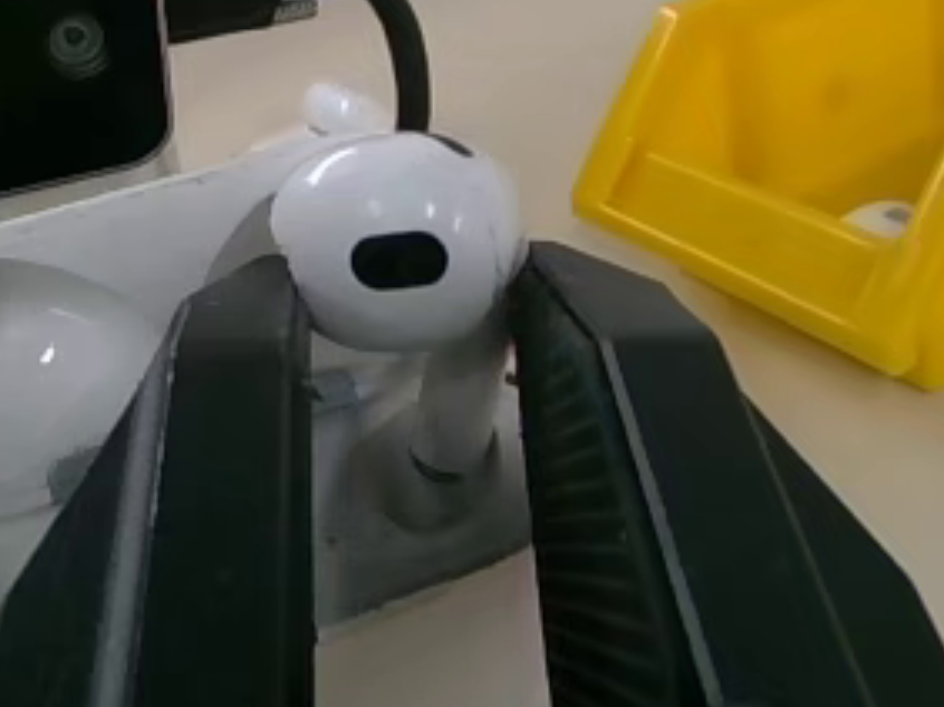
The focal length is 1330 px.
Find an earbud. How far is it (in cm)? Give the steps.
Position in the image: (400, 226)
Opposite edges: (276, 242), (520, 242)
Size in pixels = 520 - 276 = 244 px
Real size ~ 1.8 cm
Depth = focal length * real size / size in pixels = 1330 * 1.8 / 244 = 9.8 cm
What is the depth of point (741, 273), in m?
0.340
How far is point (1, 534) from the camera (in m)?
0.130
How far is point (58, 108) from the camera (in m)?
0.161
